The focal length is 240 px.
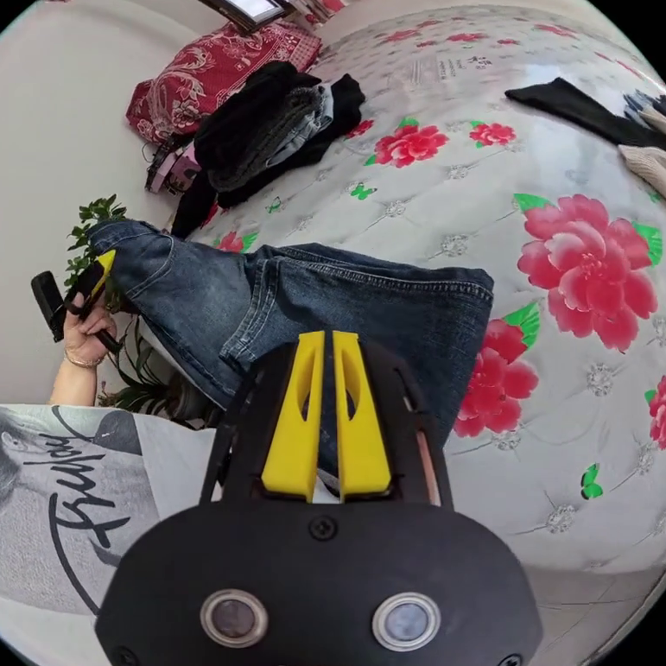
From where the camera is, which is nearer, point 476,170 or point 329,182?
point 476,170

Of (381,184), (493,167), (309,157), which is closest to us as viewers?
(493,167)

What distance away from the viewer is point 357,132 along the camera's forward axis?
2.279ft

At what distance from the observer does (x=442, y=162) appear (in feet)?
1.575

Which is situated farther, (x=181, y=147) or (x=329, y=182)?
(x=181, y=147)

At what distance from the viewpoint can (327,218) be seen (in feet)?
2.050

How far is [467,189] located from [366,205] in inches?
9.67

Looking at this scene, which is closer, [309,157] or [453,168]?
[453,168]

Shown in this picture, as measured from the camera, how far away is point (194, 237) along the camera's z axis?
1202 mm

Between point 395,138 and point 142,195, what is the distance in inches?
76.10

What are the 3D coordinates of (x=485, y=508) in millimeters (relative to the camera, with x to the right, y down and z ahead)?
(237, 257, 269)

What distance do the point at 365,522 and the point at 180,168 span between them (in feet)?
6.439

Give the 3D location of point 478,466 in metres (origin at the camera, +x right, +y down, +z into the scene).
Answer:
(0.222, 0.196, 0.298)

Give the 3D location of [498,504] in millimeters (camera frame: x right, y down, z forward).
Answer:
(254, 249, 261)

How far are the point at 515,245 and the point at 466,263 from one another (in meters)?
0.101

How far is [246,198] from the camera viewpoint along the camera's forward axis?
3.136ft

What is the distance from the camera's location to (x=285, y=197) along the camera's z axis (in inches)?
30.85

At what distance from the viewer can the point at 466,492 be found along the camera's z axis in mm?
292

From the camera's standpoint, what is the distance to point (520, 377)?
1.003 ft

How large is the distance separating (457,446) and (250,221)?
0.965m

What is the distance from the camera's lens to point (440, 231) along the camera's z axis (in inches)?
17.33

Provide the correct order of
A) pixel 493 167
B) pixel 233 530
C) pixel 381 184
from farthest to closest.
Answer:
pixel 381 184 > pixel 493 167 > pixel 233 530
